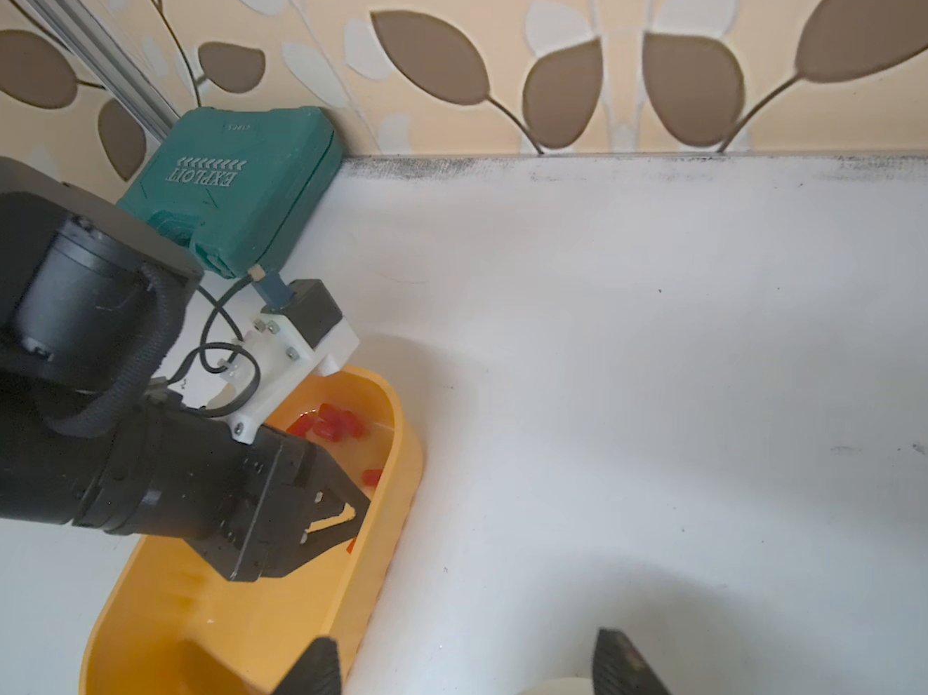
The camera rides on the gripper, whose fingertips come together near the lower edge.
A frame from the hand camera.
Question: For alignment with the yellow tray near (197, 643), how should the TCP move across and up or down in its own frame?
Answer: left by 196 mm, down by 220 mm

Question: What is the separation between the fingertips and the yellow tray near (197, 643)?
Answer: approx. 341 mm

